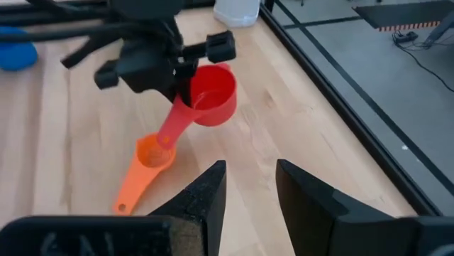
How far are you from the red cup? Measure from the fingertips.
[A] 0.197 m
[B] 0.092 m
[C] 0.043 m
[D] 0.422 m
A
